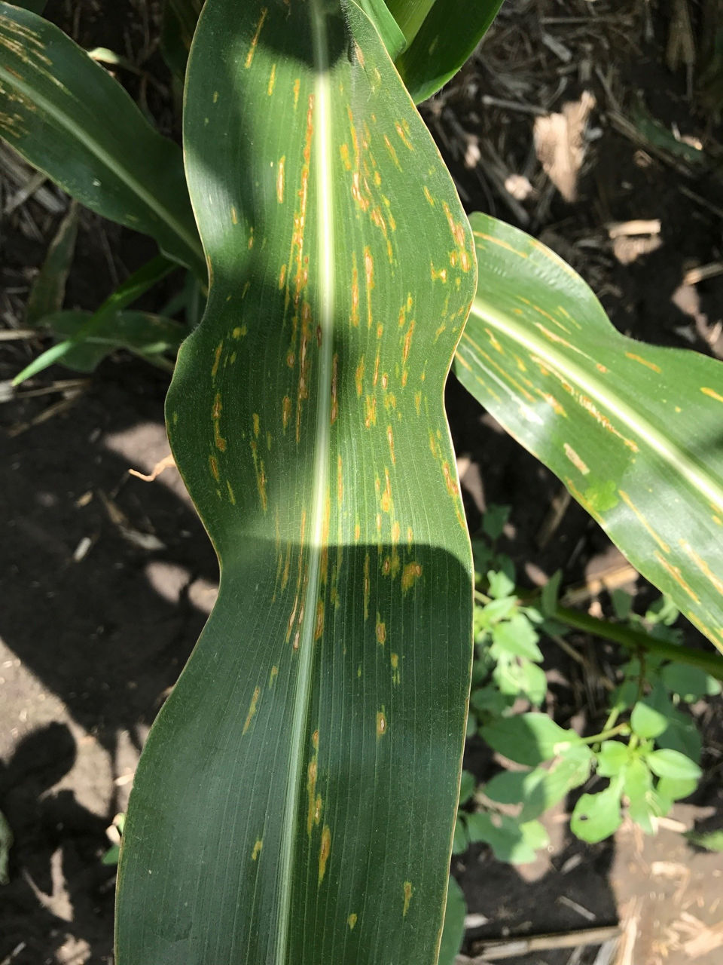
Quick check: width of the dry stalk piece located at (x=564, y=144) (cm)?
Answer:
3.0 cm
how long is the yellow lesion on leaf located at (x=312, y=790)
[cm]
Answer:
2.8 cm
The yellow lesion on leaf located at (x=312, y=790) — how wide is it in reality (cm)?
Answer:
0.3 cm
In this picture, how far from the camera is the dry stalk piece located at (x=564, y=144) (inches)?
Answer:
17.6 in
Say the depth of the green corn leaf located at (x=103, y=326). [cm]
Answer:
34.7 cm
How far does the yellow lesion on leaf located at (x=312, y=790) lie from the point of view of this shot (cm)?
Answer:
22.9 cm
